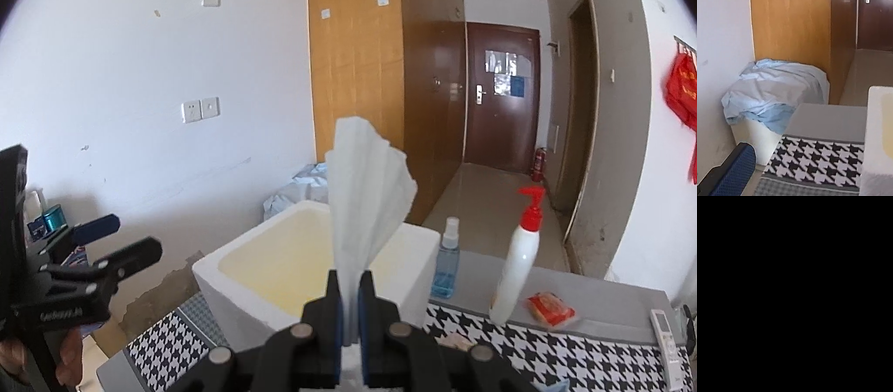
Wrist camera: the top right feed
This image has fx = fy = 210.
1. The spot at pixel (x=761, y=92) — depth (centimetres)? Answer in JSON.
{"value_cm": 123.0}
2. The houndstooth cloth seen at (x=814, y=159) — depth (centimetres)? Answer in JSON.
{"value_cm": 40.3}
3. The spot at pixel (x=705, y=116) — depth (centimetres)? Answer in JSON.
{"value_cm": 114.0}
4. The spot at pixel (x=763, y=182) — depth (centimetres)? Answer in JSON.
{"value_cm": 36.2}
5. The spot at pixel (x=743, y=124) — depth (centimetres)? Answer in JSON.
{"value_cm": 122.8}
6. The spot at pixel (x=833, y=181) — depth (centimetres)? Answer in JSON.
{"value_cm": 34.8}
